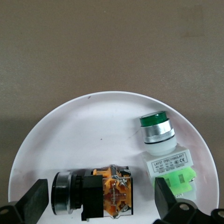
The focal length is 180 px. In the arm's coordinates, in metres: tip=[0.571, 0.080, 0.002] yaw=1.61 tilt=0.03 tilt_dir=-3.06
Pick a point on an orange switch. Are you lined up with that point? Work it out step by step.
Orange switch: pixel (91, 191)
Where the gripper would land: (102, 182)
Error right in the image: about -0.009 m
Error up in the image: about 0.000 m
Image right, in the arm's axes = (cos(yaw), sin(yaw)) = (cos(1.61), sin(1.61)) = (-0.039, 0.999)
Image up, in the arm's axes = (-sin(yaw), cos(yaw)) = (-0.999, -0.039)
Move = error right * image right + error up * image up = -0.009 * (-0.039, 0.999) + 0.000 * (-0.999, -0.039) = (0.000, -0.009) m
New position = tip + move = (0.571, 0.080) + (0.000, -0.009) = (0.571, 0.071) m
Length of the move = sqrt(0.000^2 + (-0.009)^2) = 0.009 m
Lined up (within 0.02 m)? 0.009 < 0.02, so yes
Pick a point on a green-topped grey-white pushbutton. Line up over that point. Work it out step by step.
Green-topped grey-white pushbutton: pixel (164, 149)
Where the gripper would land: (102, 182)
Error right in the image: about 0.051 m
Error up in the image: about 0.033 m
Image right, in the arm's axes = (cos(yaw), sin(yaw)) = (cos(1.61), sin(1.61)) = (-0.039, 0.999)
Image up, in the arm's axes = (-sin(yaw), cos(yaw)) = (-0.999, -0.039)
Move = error right * image right + error up * image up = 0.051 * (-0.039, 0.999) + 0.033 * (-0.999, -0.039) = (-0.035, 0.050) m
New position = tip + move = (0.571, 0.080) + (-0.035, 0.050) = (0.536, 0.130) m
Length of the move = sqrt((-0.035)^2 + 0.050^2) = 0.061 m
Lined up before the move (within 0.02 m)? 0.061 >= 0.02, so no
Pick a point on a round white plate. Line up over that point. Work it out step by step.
Round white plate: pixel (103, 121)
Where the gripper would land: (102, 182)
Error right in the image: about 0.001 m
Error up in the image: about 0.055 m
Image right, in the arm's axes = (cos(yaw), sin(yaw)) = (cos(1.61), sin(1.61)) = (-0.039, 0.999)
Image up, in the arm's axes = (-sin(yaw), cos(yaw)) = (-0.999, -0.039)
Move = error right * image right + error up * image up = 0.001 * (-0.039, 0.999) + 0.055 * (-0.999, -0.039) = (-0.055, -0.001) m
New position = tip + move = (0.571, 0.080) + (-0.055, -0.001) = (0.516, 0.079) m
Length of the move = sqrt((-0.055)^2 + (-0.001)^2) = 0.055 m
Lined up before the move (within 0.02 m)? 0.055 >= 0.02, so no
